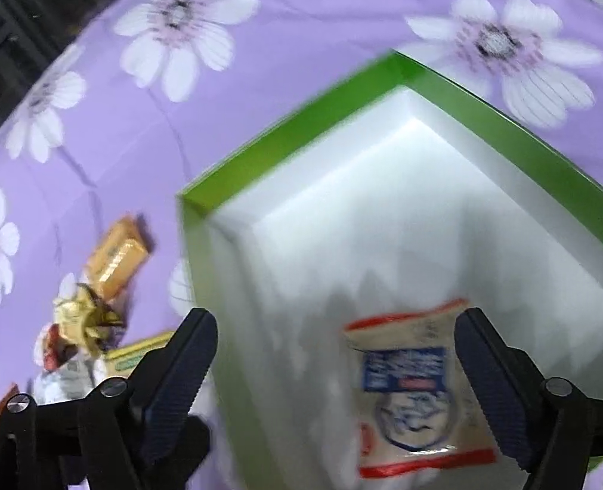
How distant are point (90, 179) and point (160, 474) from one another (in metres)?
0.561

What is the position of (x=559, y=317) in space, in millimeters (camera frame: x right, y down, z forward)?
(140, 44, 165)

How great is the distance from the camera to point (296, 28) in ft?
1.486

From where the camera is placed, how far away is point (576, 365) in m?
0.148

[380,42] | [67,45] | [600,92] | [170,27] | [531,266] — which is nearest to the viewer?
[531,266]

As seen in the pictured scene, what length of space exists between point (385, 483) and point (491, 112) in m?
0.213

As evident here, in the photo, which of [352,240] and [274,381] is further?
[352,240]

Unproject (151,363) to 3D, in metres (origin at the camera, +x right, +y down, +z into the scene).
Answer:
(-0.038, 0.030, 0.085)

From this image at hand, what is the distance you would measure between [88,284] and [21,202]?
30.2 cm

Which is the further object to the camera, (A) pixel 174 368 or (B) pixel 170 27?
(B) pixel 170 27

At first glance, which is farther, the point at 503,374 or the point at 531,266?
the point at 531,266

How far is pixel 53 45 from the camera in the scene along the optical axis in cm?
87.5

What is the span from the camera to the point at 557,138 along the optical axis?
0.225 m

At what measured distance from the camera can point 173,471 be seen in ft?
0.310

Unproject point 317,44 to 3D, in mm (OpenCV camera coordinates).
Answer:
(17, -261, 430)

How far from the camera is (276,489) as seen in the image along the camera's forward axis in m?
0.145

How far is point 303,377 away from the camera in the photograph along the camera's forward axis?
0.738 feet

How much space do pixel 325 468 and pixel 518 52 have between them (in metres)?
0.394

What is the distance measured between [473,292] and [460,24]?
0.318 metres

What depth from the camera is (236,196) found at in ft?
0.938

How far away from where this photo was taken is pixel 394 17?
1.284ft

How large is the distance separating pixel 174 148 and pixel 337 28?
0.269 m

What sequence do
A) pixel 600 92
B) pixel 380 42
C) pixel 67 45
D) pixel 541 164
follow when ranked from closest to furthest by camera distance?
1. pixel 541 164
2. pixel 600 92
3. pixel 380 42
4. pixel 67 45
